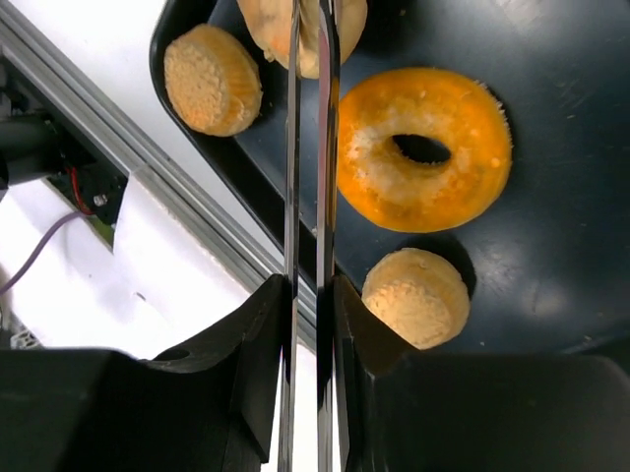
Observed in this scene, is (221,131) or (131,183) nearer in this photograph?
(221,131)

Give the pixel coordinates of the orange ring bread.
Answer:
(423,147)

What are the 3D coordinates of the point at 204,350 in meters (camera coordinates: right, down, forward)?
(-0.024, 0.023, 0.076)

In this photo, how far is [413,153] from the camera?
217mm

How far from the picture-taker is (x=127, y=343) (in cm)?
50.8

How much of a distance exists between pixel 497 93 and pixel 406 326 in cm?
13.8

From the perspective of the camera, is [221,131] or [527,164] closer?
[527,164]

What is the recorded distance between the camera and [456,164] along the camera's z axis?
0.610ft

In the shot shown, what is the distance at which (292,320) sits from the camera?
0.435 ft

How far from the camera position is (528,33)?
0.179 meters

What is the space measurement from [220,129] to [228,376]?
214 mm

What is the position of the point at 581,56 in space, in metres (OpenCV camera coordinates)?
(0.116, -0.080, 0.172)

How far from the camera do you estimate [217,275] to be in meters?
0.351

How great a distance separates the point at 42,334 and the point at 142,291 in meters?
0.366

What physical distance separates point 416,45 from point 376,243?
0.122 m

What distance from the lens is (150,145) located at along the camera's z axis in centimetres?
34.3

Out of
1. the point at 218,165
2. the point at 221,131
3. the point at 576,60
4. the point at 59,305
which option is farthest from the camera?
the point at 59,305

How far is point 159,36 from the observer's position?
25.9 cm
